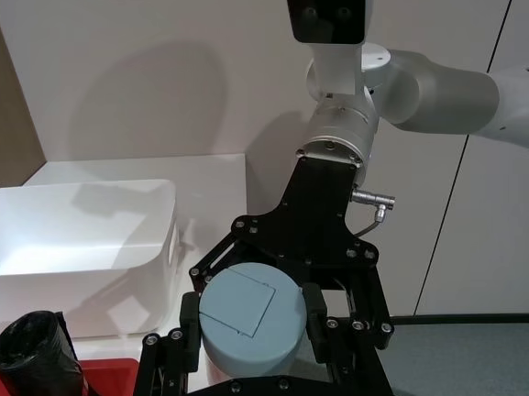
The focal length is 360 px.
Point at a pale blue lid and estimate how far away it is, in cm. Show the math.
Position in the image: (252, 313)
Edge pixels: (200, 320), (305, 320)
Span in the image = 305 - 200 = 105 px
Real span ≈ 4.9 cm
Depth = focal length · real span / span in the image = 360 · 4.9 / 105 = 16.8 cm
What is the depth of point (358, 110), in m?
0.298
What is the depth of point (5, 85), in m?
0.725
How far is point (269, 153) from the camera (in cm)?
85.2
